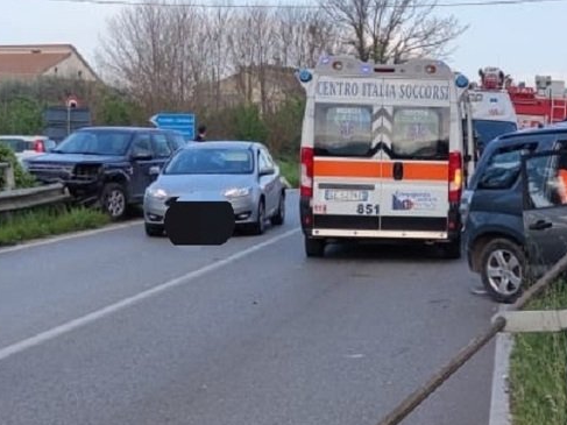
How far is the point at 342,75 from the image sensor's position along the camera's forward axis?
1635 centimetres

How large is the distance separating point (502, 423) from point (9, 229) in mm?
14153

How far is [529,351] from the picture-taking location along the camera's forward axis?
858 cm

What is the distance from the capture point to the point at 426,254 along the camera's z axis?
57.5 feet

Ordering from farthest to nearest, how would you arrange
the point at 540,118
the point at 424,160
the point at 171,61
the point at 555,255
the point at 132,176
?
the point at 171,61, the point at 540,118, the point at 132,176, the point at 424,160, the point at 555,255

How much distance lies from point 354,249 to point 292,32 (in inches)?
1925

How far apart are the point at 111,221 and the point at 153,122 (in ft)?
62.9

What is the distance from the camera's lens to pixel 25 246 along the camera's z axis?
19.1m

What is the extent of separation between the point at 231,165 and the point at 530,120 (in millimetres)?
14719

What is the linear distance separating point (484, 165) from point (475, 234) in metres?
0.73

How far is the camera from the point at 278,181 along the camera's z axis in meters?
23.0

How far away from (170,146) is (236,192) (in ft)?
20.9

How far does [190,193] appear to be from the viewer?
20115 millimetres

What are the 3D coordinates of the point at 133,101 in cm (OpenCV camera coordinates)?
(-612, -456, 5157)

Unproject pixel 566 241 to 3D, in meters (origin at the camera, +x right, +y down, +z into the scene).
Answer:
(2.69, 0.28, 11.35)

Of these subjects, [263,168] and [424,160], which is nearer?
[424,160]

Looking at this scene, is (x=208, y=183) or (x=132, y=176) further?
(x=132, y=176)

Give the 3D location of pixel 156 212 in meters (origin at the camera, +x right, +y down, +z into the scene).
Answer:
(-2.03, 0.00, 20.17)

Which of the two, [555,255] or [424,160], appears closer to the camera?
[555,255]

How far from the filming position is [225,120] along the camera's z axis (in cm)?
5006

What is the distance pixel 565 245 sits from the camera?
37.3 feet

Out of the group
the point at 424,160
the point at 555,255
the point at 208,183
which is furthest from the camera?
the point at 208,183

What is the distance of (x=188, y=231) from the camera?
19824 mm
